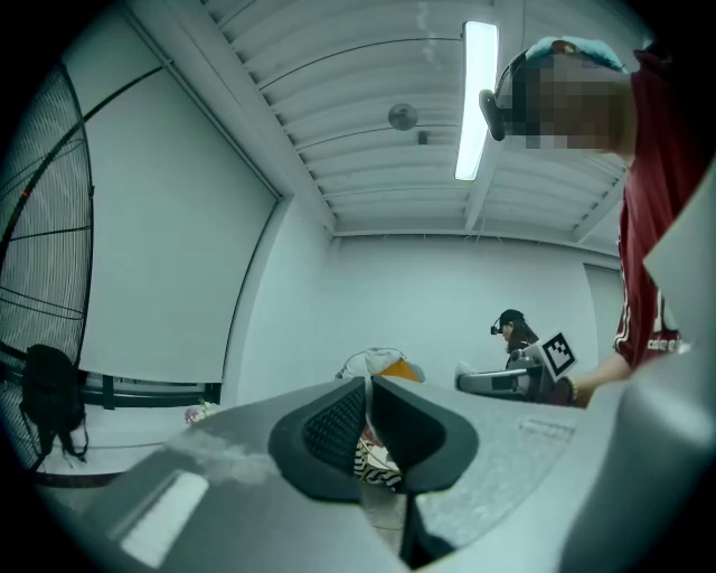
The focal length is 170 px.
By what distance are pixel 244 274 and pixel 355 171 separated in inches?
60.08

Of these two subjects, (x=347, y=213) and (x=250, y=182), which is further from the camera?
(x=347, y=213)

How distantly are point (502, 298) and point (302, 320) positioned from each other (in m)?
2.432

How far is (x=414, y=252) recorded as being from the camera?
85.16 inches

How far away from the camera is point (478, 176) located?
1.166m

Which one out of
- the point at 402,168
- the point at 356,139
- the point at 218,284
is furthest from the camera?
the point at 402,168

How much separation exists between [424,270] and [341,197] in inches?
54.91

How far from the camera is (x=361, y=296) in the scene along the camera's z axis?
2.132 m

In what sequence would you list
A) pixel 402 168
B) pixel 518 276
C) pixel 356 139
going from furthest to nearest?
pixel 518 276 > pixel 402 168 > pixel 356 139

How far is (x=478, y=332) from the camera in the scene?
1.667 meters

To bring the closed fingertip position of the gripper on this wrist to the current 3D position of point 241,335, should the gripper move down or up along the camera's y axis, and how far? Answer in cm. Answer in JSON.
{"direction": "down", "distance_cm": 31.9}

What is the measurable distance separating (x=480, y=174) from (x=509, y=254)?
130.8 centimetres

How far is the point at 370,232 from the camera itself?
2.258 meters

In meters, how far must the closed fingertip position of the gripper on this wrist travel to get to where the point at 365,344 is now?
1.909

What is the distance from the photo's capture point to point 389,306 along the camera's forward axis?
201.1cm

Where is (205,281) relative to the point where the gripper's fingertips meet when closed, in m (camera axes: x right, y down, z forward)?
(-1.162, -0.114, 0.881)

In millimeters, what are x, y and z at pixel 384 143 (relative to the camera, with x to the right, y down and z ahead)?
(215, -1348, 1265)

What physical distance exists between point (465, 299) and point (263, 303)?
215.1 centimetres

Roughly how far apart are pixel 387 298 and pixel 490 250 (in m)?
1.553

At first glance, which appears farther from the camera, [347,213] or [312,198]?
[347,213]

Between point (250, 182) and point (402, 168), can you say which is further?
point (402, 168)

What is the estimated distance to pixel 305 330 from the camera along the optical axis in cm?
196.5

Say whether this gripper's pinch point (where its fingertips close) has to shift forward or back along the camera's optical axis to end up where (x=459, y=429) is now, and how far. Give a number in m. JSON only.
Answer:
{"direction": "back", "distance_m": 0.058}

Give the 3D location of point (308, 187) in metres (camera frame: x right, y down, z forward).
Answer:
(-0.598, -1.162, 1.699)

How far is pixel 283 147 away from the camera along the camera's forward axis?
4.073 feet

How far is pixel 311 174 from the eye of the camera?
1.680m

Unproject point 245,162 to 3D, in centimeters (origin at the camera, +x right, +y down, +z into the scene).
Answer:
(-106.2, -117.0, 115.6)
